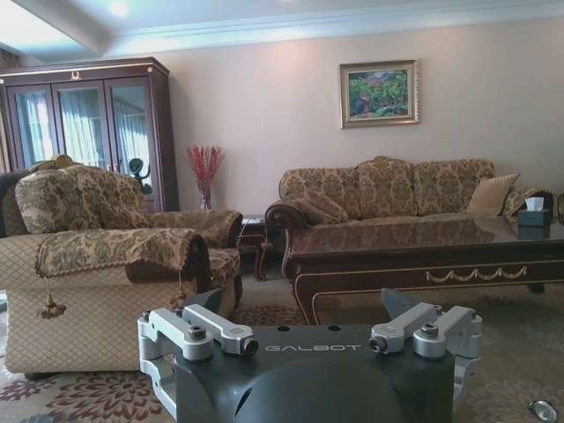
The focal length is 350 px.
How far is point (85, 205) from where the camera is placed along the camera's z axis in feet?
5.464

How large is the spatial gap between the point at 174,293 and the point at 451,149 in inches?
126.00

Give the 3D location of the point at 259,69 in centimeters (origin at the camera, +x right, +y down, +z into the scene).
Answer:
(-25.0, -152.7, 358.9)

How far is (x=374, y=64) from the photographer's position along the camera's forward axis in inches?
138.38

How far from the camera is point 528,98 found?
11.413 ft

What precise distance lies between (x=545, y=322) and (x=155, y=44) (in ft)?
13.224

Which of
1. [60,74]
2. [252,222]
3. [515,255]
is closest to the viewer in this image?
[515,255]

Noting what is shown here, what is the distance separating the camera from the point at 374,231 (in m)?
2.085

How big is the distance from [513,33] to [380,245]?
322.9cm

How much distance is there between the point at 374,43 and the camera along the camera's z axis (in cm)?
351.2

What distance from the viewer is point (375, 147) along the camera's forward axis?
3.613 metres

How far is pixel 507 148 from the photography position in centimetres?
353.5

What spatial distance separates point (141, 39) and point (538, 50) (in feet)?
13.269

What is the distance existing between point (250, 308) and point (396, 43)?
2.978m

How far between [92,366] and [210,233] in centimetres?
94.8

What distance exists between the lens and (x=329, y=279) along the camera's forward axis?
63.17 inches

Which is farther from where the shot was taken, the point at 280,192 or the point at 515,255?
the point at 280,192

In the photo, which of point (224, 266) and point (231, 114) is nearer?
point (224, 266)

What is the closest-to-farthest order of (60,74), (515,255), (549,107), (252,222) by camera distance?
(515,255) → (252,222) → (60,74) → (549,107)

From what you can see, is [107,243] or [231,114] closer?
[107,243]

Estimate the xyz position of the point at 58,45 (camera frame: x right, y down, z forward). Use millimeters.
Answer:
(-2196, -1671, 3357)

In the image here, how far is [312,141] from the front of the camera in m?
3.636

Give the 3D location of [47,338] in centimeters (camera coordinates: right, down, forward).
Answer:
(-103.1, 53.3, 150.1)
